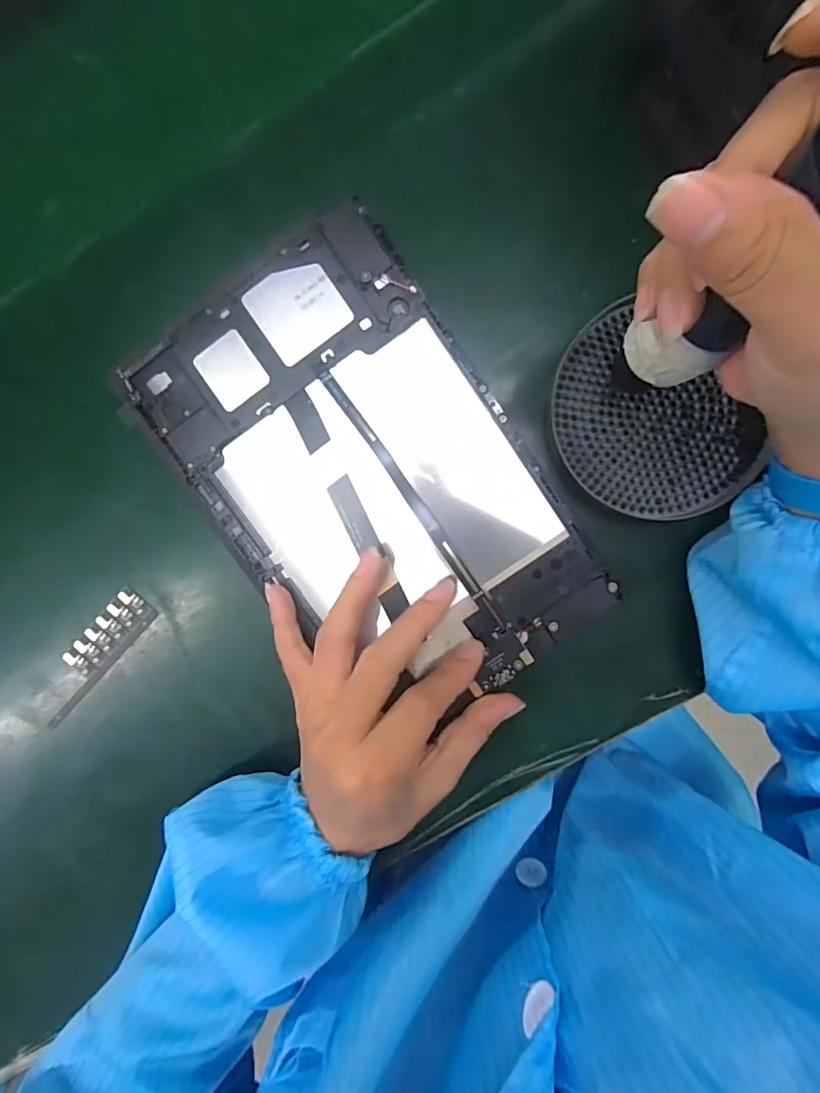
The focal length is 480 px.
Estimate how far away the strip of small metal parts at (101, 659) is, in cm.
28.1
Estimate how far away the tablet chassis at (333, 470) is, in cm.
24.2
